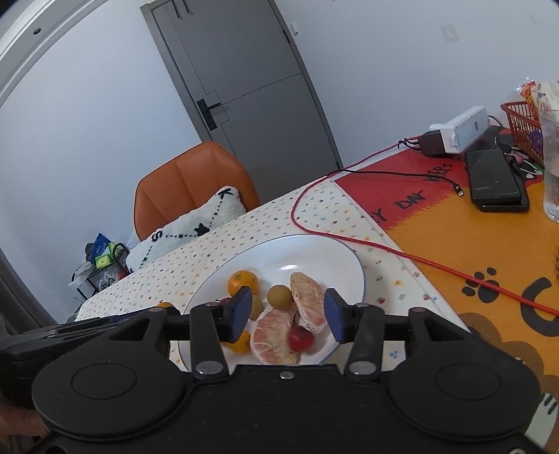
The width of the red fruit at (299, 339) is 2.3 centimetres.
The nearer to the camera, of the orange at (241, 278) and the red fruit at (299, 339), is the red fruit.
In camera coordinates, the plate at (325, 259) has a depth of 28.7 centimetres.
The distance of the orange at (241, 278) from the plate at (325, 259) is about 9.7 centimetres.
